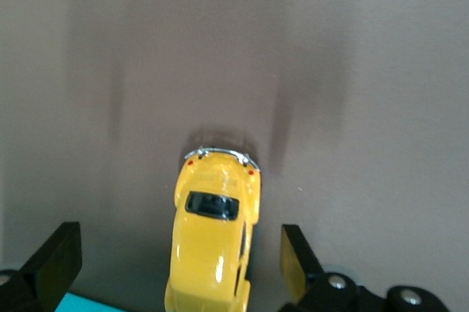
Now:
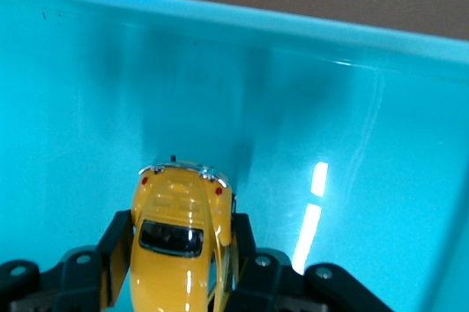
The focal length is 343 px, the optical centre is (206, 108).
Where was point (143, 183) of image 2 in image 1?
moved
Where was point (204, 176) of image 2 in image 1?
moved
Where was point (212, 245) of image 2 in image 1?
moved
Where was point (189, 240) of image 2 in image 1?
moved
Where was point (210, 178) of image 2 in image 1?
moved
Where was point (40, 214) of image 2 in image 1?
out of view
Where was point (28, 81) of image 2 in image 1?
out of view
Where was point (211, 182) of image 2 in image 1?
moved
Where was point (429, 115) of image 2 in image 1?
out of view
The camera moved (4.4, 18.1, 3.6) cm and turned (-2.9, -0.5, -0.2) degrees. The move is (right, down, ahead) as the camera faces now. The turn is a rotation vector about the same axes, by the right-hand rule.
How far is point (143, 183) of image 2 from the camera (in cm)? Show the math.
In image 1: it moved, so can't triangulate
Depth by eye: about 14.7 cm
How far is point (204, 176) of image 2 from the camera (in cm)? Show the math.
In image 1: it moved, so can't triangulate
Depth by eye: about 14.5 cm
